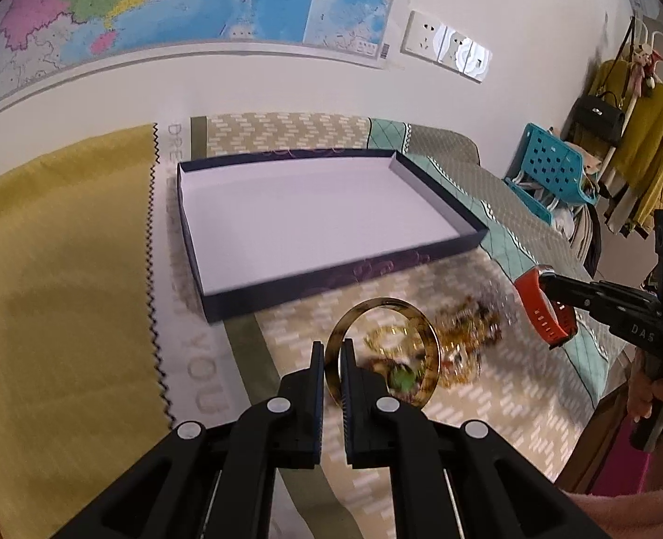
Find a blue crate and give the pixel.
(553,171)

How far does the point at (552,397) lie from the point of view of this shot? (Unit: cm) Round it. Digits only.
18

